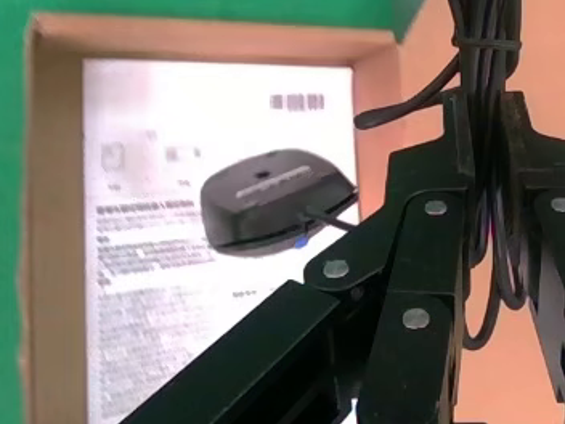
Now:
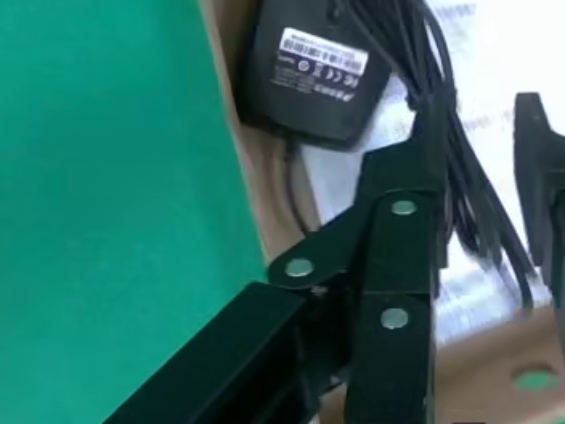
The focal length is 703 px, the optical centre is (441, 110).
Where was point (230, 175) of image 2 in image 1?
[18, 320]
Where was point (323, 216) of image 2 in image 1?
[93, 363]
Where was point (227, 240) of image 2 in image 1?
[2, 375]
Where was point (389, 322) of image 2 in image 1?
on the gripper
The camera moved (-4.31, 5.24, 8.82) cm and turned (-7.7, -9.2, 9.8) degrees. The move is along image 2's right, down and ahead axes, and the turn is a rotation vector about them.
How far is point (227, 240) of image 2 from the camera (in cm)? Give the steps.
Match in image 1: (2, 375)
Lens distortion: too large to triangulate
Depth by eye ~ 25.8 cm
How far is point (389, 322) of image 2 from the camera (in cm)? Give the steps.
Match in image 1: it moves with the camera, so can't triangulate
Depth by eye ~ 8.7 cm
